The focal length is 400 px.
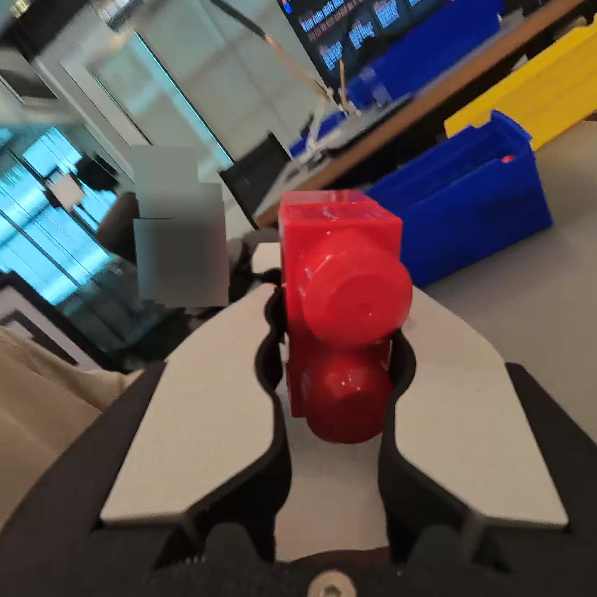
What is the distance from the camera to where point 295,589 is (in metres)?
0.05

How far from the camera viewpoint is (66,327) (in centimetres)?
87.7

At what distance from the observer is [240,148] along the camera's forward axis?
514.5 cm

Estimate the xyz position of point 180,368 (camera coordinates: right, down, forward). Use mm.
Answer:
(-25, 17, 93)

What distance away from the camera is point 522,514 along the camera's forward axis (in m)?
0.06

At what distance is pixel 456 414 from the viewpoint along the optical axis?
0.07 meters

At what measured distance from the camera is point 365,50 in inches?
91.01

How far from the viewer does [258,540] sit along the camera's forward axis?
0.30 m

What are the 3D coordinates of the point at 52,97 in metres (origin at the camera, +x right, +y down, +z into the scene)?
(-2.521, -2.072, 4.652)

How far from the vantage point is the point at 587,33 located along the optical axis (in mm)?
619

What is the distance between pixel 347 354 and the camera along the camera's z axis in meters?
0.11

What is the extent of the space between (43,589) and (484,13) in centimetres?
108.8

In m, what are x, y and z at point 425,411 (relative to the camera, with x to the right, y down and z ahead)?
(0.026, 0.023, 0.076)
